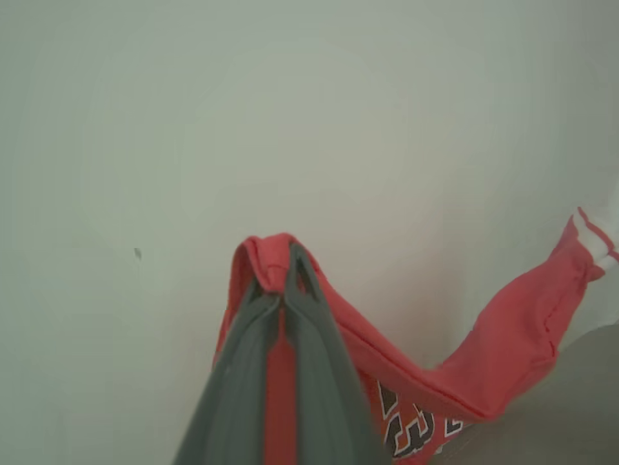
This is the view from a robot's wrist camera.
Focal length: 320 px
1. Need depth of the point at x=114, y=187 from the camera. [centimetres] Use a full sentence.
From where the picture was taken, the point at x=114, y=187 is about 20.3 centimetres away.
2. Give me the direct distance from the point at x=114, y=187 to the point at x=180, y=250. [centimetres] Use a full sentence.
The real-world distance between the point at x=114, y=187 and the point at x=180, y=250 is approximately 6.5 centimetres.
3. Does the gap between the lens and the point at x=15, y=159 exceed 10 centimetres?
Yes
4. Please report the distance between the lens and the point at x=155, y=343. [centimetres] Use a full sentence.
The point at x=155, y=343 appears at a camera distance of 23.6 centimetres.
